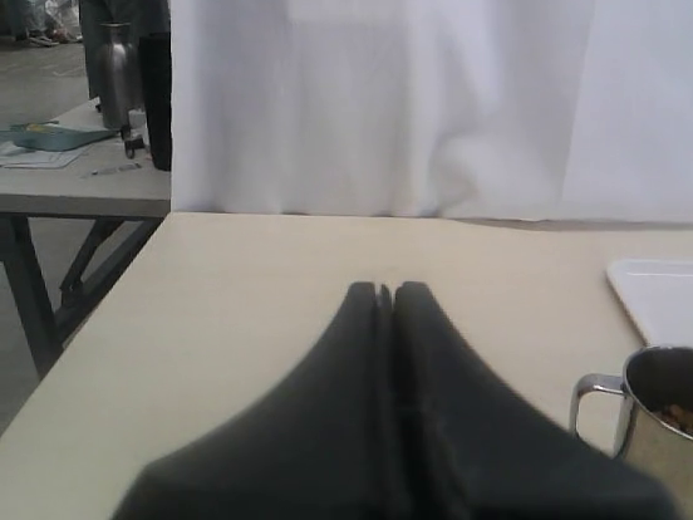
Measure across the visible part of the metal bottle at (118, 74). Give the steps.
True span ≈ 16.8 cm
Edge pixels: (113, 24), (124, 125)
Span in the image = √((124 − 113)² + (125 − 24)²) = 102 px
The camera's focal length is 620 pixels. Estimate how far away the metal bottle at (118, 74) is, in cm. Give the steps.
Depth = focal length × true span / span in the image = 620 × 16.8 / 102 = 102.1 cm
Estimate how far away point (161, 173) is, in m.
0.864
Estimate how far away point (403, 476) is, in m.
0.088
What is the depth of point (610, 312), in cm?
54.4
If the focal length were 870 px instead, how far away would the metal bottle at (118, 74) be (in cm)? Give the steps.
Depth = focal length × true span / span in the image = 870 × 16.8 / 102 = 143.3 cm
